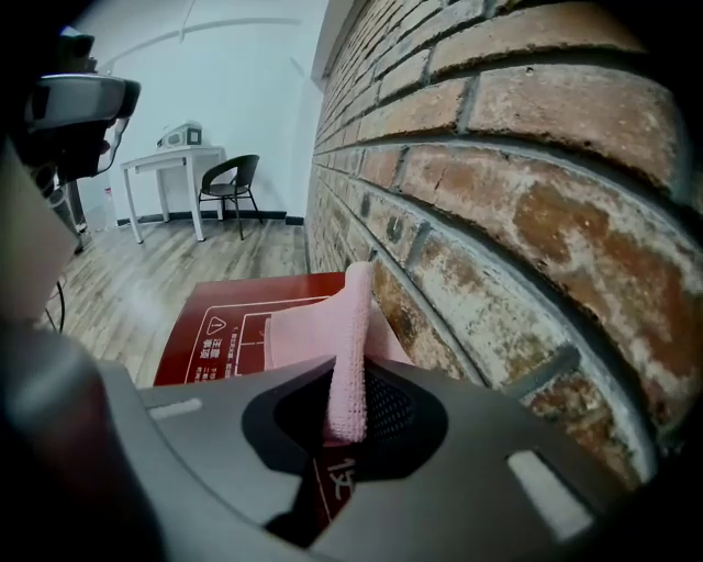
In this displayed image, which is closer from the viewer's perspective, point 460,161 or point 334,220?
point 460,161

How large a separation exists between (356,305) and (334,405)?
0.062 metres

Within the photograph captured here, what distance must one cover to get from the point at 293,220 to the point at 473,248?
1814mm

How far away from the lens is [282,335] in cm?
13.3

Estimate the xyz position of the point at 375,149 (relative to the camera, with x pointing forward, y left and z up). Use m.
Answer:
(0.192, -0.033, 0.172)

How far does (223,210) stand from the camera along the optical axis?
4.776 ft

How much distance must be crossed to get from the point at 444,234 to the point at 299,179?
5.582ft

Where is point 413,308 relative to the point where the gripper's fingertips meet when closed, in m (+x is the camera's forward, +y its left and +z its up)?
(0.027, -0.060, 0.025)

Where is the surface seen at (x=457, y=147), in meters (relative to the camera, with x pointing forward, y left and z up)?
(0.083, -0.071, 0.086)

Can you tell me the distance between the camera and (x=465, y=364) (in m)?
0.083

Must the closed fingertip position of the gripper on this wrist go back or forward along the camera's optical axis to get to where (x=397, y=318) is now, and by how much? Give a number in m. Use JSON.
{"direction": "forward", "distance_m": 0.049}

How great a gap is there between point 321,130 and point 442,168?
1151 mm

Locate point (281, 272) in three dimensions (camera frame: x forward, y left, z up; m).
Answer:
(1.024, 0.447, 0.021)

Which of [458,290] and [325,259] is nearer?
[458,290]

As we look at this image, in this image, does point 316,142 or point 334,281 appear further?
point 316,142

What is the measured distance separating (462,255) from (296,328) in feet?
0.448

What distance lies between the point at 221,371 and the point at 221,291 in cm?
9.0

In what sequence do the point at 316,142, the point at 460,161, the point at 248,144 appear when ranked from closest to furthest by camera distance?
the point at 460,161 → the point at 316,142 → the point at 248,144

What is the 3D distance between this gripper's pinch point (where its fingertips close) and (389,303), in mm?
82

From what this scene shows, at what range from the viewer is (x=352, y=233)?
28.0 cm

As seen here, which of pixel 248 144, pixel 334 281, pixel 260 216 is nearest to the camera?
pixel 334 281

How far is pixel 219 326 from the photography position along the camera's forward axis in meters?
0.117

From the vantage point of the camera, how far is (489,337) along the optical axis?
0.071m

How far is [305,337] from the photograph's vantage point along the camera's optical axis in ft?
0.429

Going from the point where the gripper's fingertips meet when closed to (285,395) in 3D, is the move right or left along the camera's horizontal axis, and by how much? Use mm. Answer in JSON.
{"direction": "left", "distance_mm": 18}

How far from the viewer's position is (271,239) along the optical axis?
4.440 ft

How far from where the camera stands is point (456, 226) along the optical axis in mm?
93
